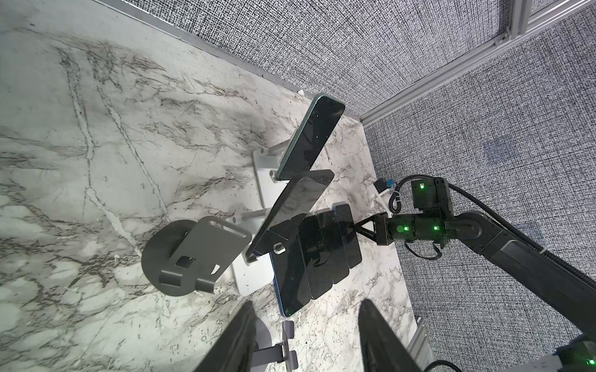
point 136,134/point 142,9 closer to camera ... point 136,134
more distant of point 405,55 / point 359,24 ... point 405,55
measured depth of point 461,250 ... 26.4 inches
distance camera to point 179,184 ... 11.9 inches
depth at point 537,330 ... 21.7 inches
